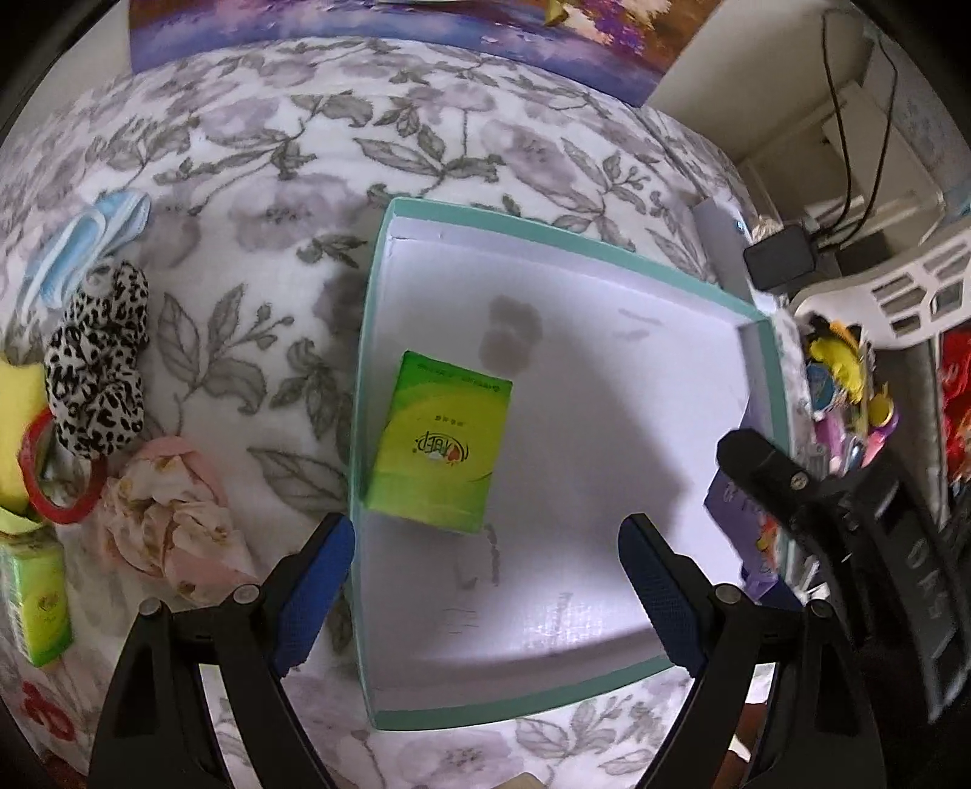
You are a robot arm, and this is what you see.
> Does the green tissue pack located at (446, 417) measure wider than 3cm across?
Yep.
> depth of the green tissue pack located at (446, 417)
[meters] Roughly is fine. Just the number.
0.14
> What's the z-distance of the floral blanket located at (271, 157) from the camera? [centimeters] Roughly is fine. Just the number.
16
